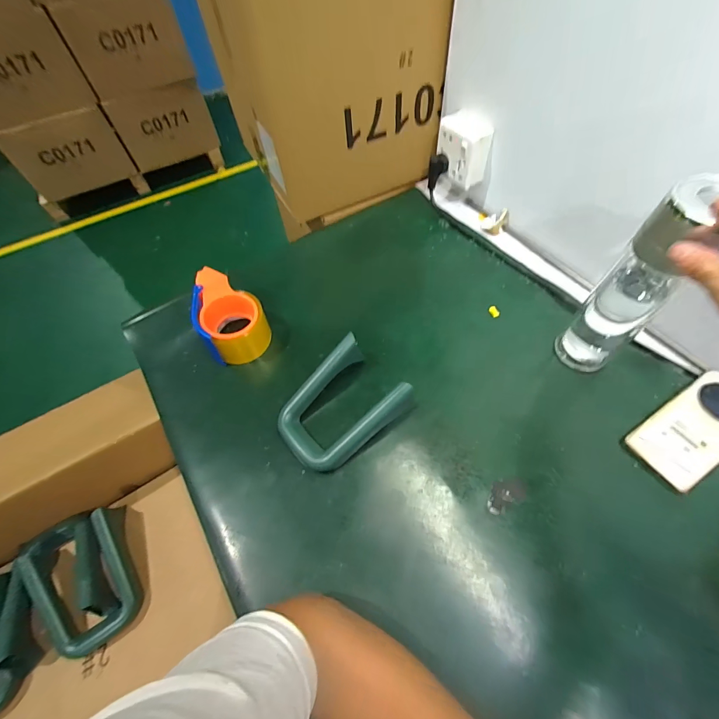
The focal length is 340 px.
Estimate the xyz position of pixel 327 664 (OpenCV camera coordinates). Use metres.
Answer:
(-0.027, 0.260, 0.294)

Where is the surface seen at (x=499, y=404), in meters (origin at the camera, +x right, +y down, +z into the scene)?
(0.204, 0.066, 0.502)

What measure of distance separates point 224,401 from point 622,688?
578 millimetres

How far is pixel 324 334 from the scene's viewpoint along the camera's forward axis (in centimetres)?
53.4

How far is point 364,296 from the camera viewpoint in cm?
56.1

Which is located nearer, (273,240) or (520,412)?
(520,412)

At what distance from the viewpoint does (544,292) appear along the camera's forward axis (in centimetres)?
54.6

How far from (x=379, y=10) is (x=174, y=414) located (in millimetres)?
647

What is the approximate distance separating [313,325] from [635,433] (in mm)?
447

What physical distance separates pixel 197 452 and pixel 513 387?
1.465 ft

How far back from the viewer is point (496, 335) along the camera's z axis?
1.730ft

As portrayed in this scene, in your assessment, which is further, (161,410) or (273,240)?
(273,240)

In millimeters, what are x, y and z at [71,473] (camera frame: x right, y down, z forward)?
(-398, 157, 476)

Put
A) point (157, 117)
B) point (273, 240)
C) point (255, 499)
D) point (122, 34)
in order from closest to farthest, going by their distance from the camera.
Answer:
point (255, 499) < point (122, 34) < point (157, 117) < point (273, 240)

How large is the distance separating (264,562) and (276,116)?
0.612m

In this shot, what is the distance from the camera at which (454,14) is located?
0.519 metres

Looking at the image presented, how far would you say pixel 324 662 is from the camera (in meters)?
0.294

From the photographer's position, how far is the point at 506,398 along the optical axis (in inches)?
19.88

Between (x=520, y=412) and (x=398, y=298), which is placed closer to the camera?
(x=520, y=412)

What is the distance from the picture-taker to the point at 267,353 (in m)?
0.544

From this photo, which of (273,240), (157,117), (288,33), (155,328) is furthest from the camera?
(273,240)

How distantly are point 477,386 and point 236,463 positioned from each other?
348 millimetres

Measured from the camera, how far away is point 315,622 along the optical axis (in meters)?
0.310
